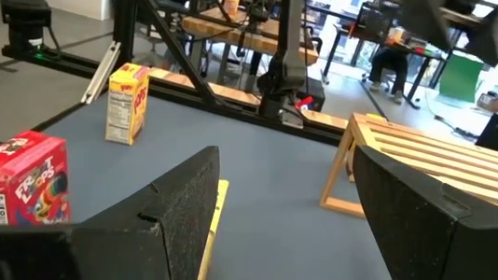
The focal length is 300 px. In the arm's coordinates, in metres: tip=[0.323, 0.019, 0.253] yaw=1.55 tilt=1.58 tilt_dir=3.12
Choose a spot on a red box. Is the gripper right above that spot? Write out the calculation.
Red box: pixel (19, 173)
Going straight down, the gripper lands: below the picture
Error right in the picture ≈ -0.191 m
Error up in the picture ≈ 0.120 m
Picture right, in the arm's axes = (cos(yaw), sin(yaw)) = (cos(1.55), sin(1.55)) = (0.021, 1.000)
Picture up, in the arm's axes = (-sin(yaw), cos(yaw)) = (-1.000, 0.021)
Move = error right × picture right + error up × picture up = -0.191 × (0.021, 1.000) + 0.120 × (-1.000, 0.021) = (-0.124, -0.188) m
New position = tip + move = (0.323, 0.019) + (-0.124, -0.188) = (0.199, -0.169) m
Length of the move = √((-0.124)² + (-0.188)²) = 0.225 m
Lined up (within 0.02 m)? 0.225 ≥ 0.02, so no
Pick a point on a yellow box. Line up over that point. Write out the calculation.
Yellow box: pixel (129, 79)
Going straight down, the gripper lands: below the picture
Error right in the picture ≈ -0.203 m
Error up in the picture ≈ 0.362 m
Picture right, in the arm's axes = (cos(yaw), sin(yaw)) = (cos(1.55), sin(1.55)) = (0.021, 1.000)
Picture up, in the arm's axes = (-sin(yaw), cos(yaw)) = (-1.000, 0.021)
Move = error right × picture right + error up × picture up = -0.203 × (0.021, 1.000) + 0.362 × (-1.000, 0.021) = (-0.366, -0.195) m
New position = tip + move = (0.323, 0.019) + (-0.366, -0.195) = (-0.043, -0.176) m
Length of the move = √((-0.366)² + (-0.195)²) = 0.415 m
Lined up already (within 0.02 m)? 0.415 ≥ 0.02, so no
